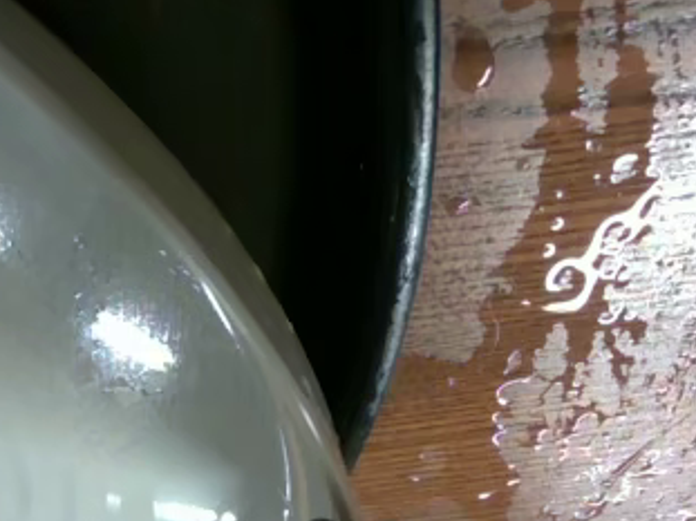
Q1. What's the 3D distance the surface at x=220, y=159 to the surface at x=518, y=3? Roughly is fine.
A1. 48 millimetres.

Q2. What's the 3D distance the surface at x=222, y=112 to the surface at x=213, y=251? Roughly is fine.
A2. 21 millimetres.

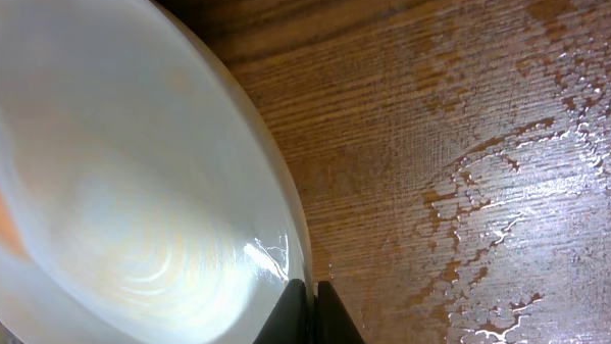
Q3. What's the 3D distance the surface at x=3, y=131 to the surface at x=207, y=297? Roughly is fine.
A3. 118 millimetres.

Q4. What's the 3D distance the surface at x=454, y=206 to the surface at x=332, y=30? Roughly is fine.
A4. 85 millimetres.

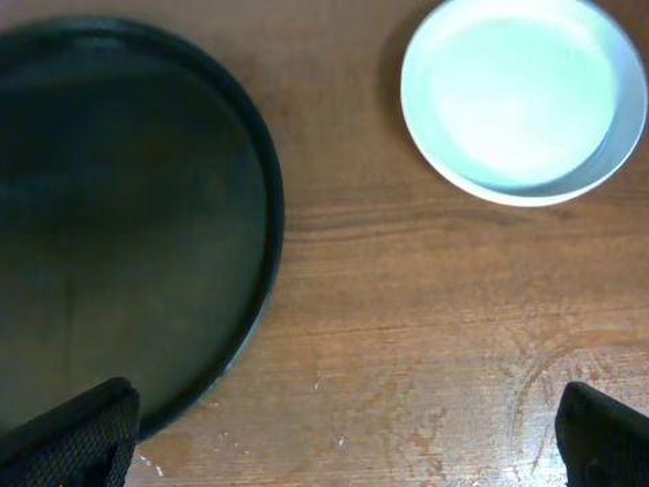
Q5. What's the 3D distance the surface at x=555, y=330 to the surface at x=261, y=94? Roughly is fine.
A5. 309 millimetres.

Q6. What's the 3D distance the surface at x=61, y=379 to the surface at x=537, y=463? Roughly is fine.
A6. 363 millimetres.

